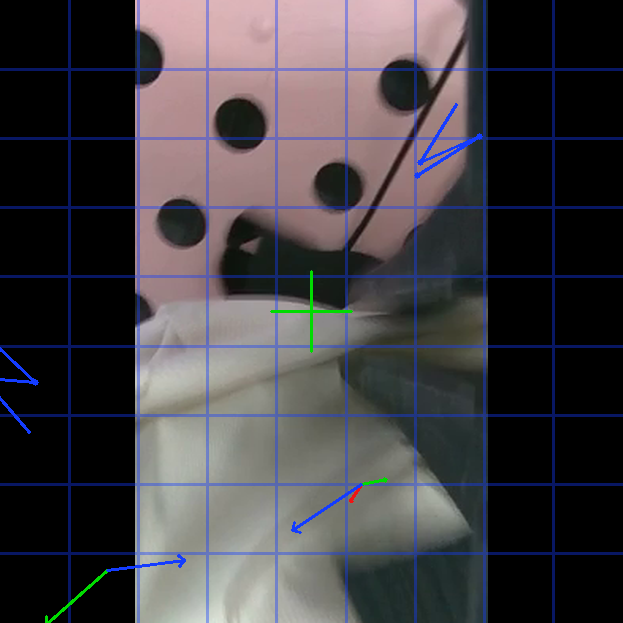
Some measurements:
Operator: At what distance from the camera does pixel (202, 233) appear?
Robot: 26.2 cm.
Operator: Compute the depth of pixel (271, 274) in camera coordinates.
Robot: 26.3 cm.
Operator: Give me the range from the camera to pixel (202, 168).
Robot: 25.4 cm.
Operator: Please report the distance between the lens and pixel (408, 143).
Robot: 25.6 cm.
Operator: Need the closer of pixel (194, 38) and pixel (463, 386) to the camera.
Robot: Pixel (463, 386).
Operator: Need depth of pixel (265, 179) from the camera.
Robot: 25.7 cm.
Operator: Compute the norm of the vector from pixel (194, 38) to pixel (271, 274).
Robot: 8.9 cm.
